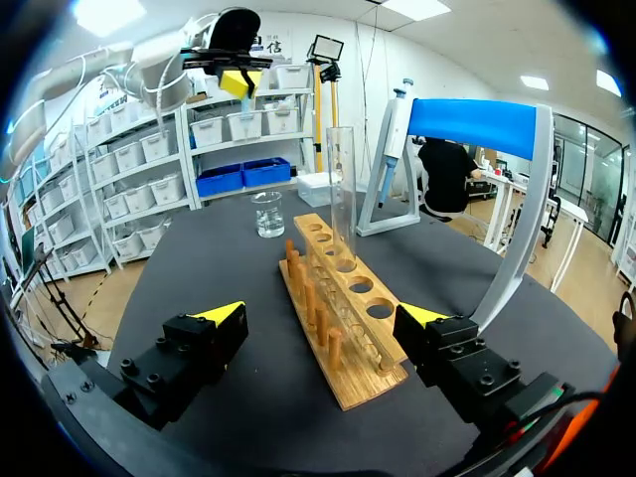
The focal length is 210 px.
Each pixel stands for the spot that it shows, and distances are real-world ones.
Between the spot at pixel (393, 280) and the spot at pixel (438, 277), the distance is 7.7 cm.
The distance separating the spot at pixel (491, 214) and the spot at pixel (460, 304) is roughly 312.6 cm.
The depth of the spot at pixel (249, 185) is 168.2 cm.
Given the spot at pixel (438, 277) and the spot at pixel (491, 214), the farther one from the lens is the spot at pixel (491, 214).
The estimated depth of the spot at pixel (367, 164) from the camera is 263.6 cm.
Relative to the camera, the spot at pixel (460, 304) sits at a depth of 23.0 cm.
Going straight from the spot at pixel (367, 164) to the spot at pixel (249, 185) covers 162.1 cm.
